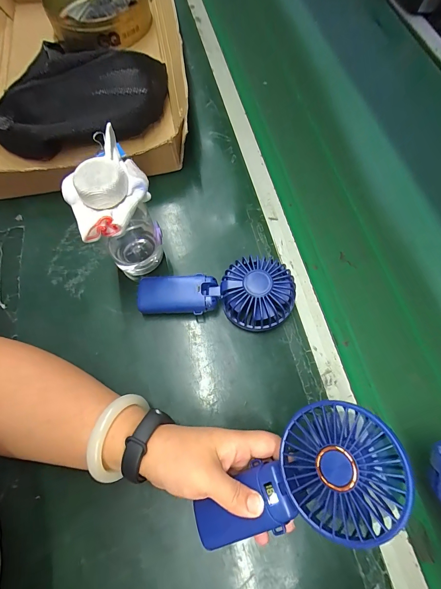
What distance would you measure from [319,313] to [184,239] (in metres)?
0.205

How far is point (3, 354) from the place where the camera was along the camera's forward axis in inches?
11.07

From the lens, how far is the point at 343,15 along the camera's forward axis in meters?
0.627

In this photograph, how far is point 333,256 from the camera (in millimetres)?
403

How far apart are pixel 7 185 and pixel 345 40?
766 millimetres

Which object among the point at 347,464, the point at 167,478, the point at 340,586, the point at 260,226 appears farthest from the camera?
the point at 260,226

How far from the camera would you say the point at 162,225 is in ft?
1.306

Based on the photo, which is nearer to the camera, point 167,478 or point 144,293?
point 167,478

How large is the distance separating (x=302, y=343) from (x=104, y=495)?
263mm

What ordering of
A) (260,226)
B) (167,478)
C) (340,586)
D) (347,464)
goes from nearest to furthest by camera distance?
(347,464) < (167,478) < (340,586) < (260,226)

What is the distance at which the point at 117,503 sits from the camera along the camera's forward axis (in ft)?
0.941

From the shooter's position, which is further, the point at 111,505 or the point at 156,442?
the point at 111,505

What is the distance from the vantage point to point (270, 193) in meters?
0.429

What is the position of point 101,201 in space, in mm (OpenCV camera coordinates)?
(-105, -82, 254)

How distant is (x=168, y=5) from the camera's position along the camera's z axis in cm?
64.4

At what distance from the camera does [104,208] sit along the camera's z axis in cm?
26.0

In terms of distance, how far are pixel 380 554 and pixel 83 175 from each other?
441 mm

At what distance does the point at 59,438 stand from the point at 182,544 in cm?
15.5

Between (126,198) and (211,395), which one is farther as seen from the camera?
(211,395)

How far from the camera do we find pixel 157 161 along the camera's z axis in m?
0.403

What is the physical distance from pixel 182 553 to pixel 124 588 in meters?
0.056

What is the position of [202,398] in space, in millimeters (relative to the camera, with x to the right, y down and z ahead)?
(-20, 117, 323)

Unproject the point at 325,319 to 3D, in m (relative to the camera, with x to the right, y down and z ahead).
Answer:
(0.134, 0.031, 0.366)
